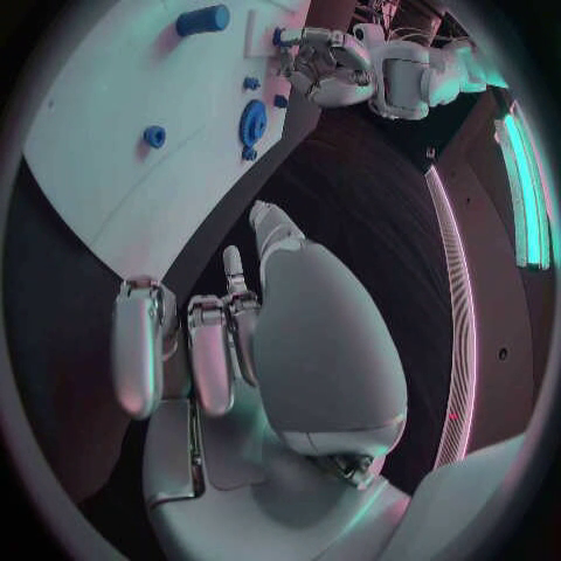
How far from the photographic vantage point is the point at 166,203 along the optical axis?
143 millimetres

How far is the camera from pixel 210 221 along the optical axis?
25.7cm

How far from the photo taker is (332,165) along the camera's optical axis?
40.35 inches

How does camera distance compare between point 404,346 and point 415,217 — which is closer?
point 404,346

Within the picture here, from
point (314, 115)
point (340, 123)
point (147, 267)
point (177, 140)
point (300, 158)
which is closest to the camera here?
point (177, 140)

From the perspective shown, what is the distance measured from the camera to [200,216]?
219 mm

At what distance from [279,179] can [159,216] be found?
870 millimetres

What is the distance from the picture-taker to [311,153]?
1015mm

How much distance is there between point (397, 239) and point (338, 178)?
581 millimetres

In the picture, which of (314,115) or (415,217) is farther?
(415,217)

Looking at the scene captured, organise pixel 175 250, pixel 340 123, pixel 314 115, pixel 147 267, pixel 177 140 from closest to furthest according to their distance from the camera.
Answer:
pixel 177 140 < pixel 147 267 < pixel 175 250 < pixel 314 115 < pixel 340 123

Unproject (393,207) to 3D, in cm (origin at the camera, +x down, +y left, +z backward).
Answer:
(-50.0, -98.8, -107.8)

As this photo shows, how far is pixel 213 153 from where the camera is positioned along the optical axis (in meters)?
0.173

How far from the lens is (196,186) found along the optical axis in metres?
0.177

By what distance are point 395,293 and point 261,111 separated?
105.3 centimetres

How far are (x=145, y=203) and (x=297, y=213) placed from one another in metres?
0.795

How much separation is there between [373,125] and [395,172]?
2.691ft

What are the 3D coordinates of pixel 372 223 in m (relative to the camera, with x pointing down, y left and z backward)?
(-0.316, -0.656, -0.948)

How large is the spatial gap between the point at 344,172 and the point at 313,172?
0.924 feet

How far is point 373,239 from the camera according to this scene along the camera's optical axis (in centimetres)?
91.1

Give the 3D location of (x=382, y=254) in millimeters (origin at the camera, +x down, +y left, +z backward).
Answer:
(-142, -695, -899)

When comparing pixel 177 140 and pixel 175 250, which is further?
pixel 175 250

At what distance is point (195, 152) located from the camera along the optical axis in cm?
14.5
